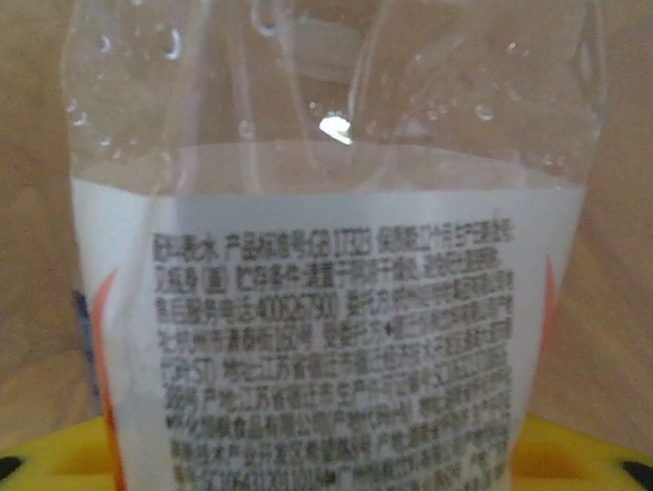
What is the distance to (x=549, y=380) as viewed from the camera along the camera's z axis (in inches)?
9.93

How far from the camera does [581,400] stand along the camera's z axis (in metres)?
0.25

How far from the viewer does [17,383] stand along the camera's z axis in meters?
0.19

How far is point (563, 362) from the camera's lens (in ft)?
0.83

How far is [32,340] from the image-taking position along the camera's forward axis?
0.644 feet
